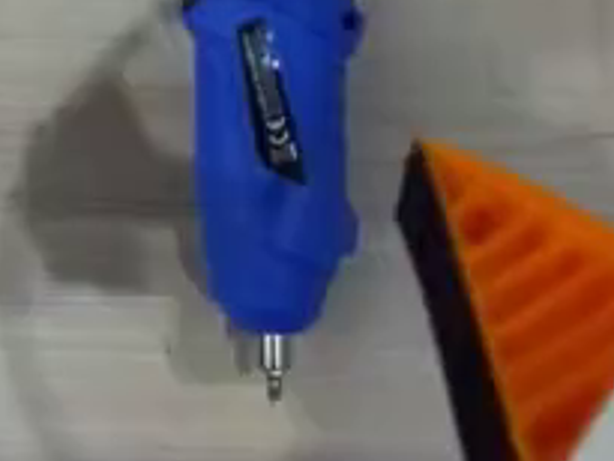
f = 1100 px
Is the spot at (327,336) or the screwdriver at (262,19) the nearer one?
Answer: The screwdriver at (262,19).
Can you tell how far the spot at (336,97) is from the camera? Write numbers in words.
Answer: Three hundred thirty-four millimetres.
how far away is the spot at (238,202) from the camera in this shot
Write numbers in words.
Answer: Three hundred twenty-eight millimetres.
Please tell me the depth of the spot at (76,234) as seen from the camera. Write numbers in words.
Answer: Three hundred sixty-six millimetres.
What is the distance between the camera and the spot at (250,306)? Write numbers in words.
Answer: Three hundred thirty-six millimetres.
